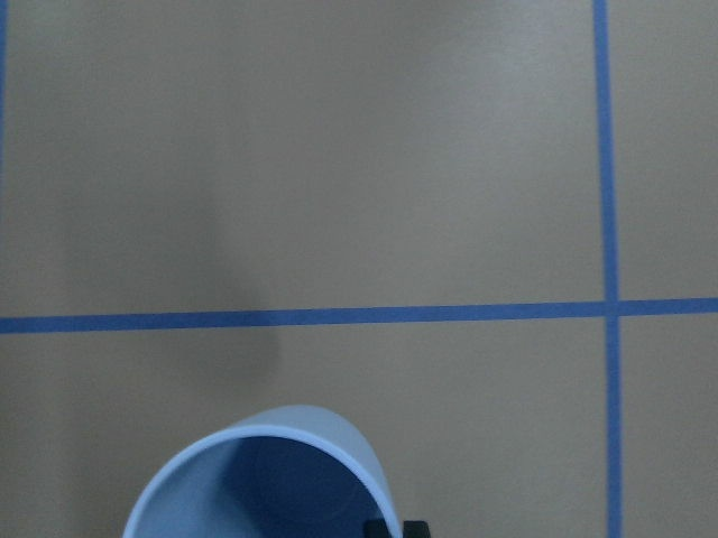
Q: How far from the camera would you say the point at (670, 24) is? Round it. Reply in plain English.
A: Somewhere near 36 centimeters.
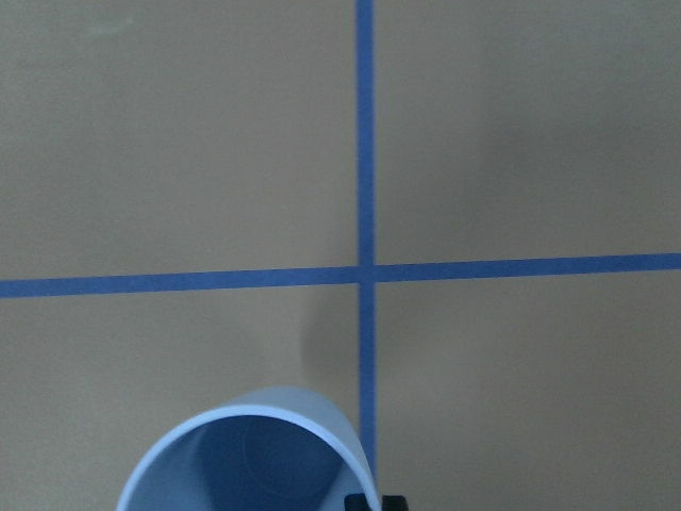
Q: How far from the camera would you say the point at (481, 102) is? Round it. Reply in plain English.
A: Somewhere near 34 centimeters.
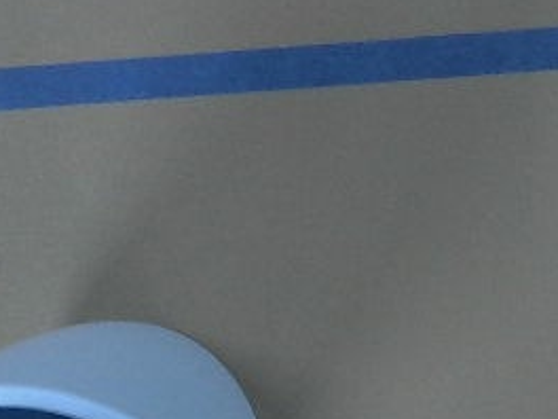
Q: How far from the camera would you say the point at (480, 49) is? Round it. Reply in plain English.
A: Somewhere near 22 centimeters.
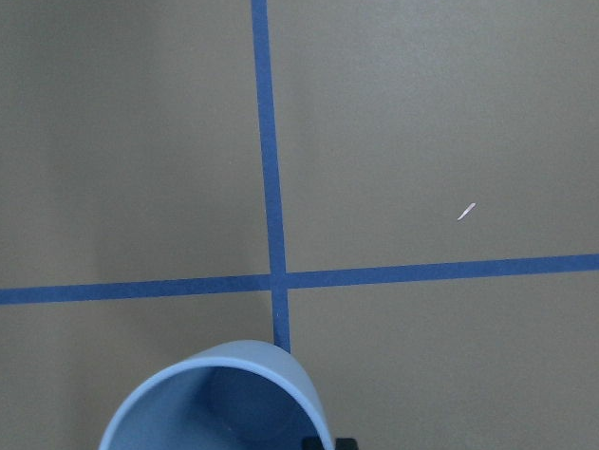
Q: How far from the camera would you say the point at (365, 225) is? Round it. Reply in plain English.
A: Somewhere near 28 centimeters.
